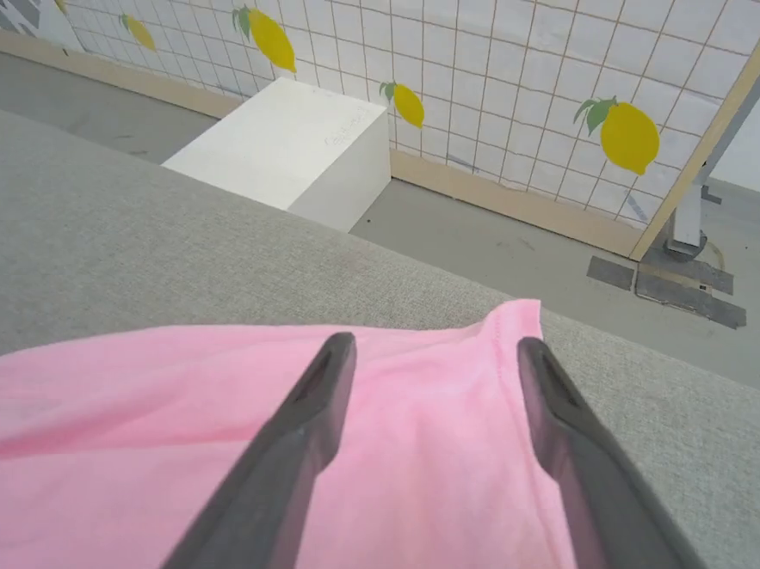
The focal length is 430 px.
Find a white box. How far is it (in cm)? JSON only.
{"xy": [291, 146], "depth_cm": 63.7}
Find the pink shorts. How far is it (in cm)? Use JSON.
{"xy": [42, 446], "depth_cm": 15.7}
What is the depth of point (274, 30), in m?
0.68
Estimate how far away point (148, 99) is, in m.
0.96
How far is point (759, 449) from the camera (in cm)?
18.3
